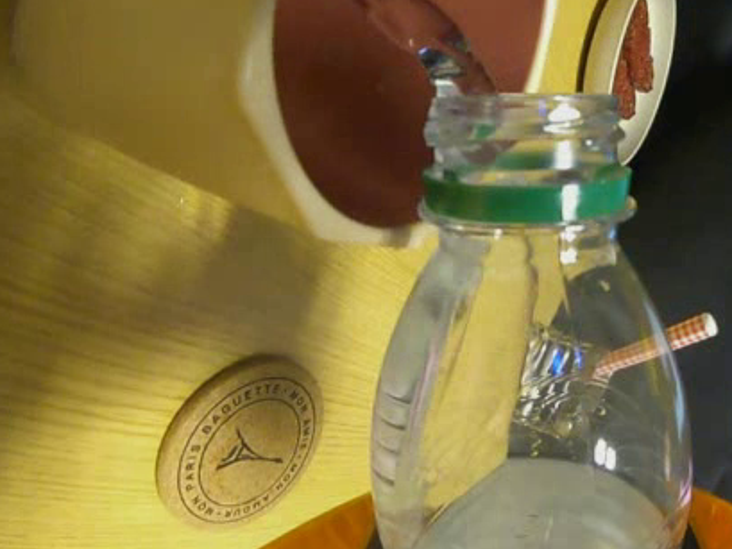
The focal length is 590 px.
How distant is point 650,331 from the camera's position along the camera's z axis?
0.284ft

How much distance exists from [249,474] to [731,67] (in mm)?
740

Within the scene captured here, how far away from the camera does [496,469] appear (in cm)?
8.8

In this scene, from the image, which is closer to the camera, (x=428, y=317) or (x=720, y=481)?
(x=428, y=317)

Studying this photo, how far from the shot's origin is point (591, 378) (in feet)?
0.274

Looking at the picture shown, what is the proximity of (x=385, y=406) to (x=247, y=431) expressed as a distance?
6.12 inches

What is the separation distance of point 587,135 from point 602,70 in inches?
15.26

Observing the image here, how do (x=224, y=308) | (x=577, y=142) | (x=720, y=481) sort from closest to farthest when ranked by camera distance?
(x=577, y=142)
(x=224, y=308)
(x=720, y=481)

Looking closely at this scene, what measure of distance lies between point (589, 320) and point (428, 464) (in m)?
0.039

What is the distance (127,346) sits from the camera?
18.1 cm

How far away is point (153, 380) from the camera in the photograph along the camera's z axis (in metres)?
0.193

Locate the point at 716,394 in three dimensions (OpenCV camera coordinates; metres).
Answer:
(0.347, 0.148, 0.508)

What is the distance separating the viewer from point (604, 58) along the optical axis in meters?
0.397

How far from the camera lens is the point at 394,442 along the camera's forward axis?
0.326ft

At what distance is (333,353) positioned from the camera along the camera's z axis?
28.0 cm

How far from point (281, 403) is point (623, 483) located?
0.190 m

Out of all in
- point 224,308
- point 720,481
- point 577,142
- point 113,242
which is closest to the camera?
point 577,142

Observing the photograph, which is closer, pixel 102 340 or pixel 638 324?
pixel 638 324

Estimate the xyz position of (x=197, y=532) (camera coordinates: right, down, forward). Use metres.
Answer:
(-0.080, 0.123, 0.223)

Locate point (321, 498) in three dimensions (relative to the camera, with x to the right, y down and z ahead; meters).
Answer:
(-0.032, 0.138, 0.301)

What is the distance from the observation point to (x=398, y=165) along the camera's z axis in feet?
0.381

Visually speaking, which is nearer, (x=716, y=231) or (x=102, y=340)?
(x=102, y=340)

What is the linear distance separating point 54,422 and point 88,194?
0.080 meters
